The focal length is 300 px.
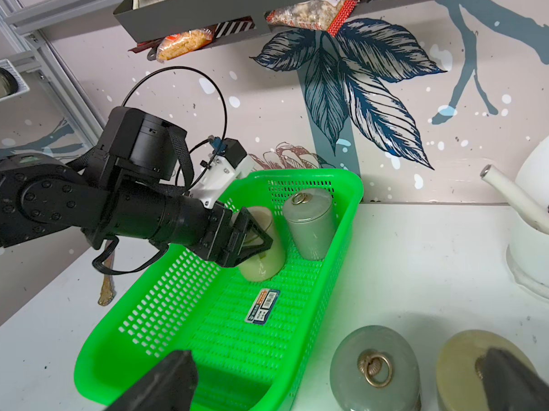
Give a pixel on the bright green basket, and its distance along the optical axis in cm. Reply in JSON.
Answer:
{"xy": [97, 373], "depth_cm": 38.0}

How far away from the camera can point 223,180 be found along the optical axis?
0.433 metres

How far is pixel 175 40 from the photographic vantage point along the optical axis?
39.4 cm

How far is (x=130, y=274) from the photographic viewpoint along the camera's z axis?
25.77 inches

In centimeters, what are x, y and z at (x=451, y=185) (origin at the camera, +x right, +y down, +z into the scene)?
(32.6, -3.4, 50.8)

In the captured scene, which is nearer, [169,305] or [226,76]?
[169,305]

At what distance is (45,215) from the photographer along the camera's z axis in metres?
0.298

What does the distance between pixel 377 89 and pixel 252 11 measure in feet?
0.837

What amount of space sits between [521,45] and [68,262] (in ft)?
3.231

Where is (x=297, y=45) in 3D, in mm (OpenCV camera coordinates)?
(42, -255, 511)

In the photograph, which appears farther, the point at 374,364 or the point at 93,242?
the point at 93,242

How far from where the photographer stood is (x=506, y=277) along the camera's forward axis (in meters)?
0.356

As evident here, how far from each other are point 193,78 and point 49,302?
18.87 inches

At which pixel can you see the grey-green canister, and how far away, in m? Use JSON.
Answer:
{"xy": [312, 223], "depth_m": 0.455}

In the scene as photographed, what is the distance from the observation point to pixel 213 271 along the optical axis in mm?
537

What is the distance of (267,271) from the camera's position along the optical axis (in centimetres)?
49.9

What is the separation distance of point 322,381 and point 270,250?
0.629 ft

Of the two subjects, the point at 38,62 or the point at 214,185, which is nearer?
the point at 214,185

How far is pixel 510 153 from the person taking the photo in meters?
0.440
